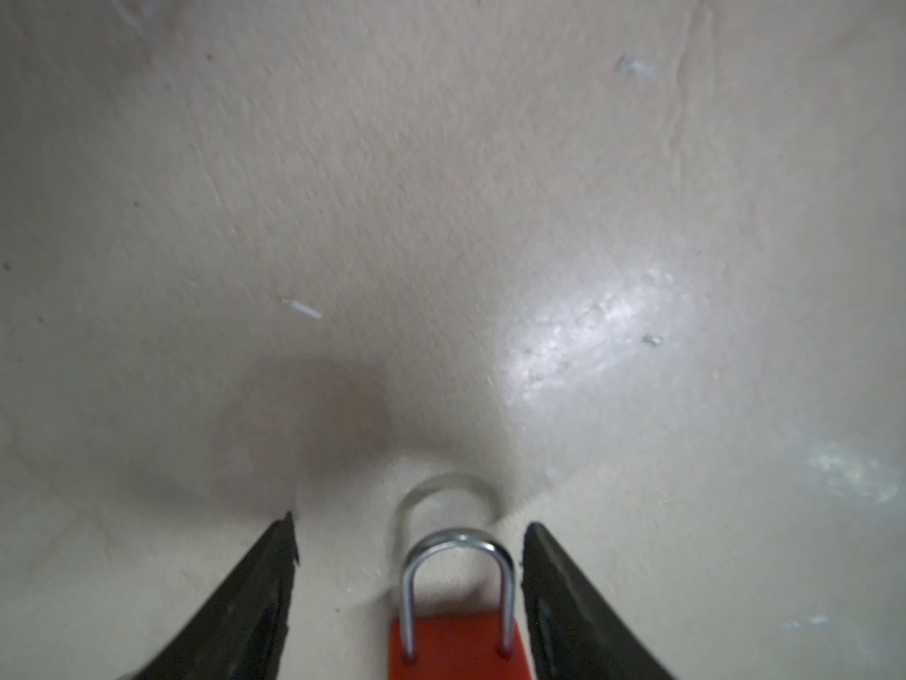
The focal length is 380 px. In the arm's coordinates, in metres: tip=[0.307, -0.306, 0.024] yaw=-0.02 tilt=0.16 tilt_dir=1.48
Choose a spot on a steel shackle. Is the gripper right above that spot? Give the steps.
Steel shackle: pixel (507, 598)
Going straight down, the gripper lands at: (405, 517)
Error right in the image: about 0.028 m
Error up in the image: about -0.019 m
Image right, in the arm's axes = (cos(yaw), sin(yaw)) = (cos(-0.02), sin(-0.02)) = (1.000, -0.020)
Image up, in the arm's axes = (-sin(yaw), cos(yaw)) = (0.020, 1.000)
Move = error right * image right + error up * image up = 0.028 * (1.000, -0.020) + (-0.019) * (0.020, 1.000) = (0.028, -0.020) m
Target = tip + move = (0.307, -0.306) + (0.028, -0.020) = (0.335, -0.326) m
Length of the move = sqrt(0.028^2 + (-0.020)^2) = 0.034 m
Lined up (within 0.02 m)? 0.034 >= 0.02, so no
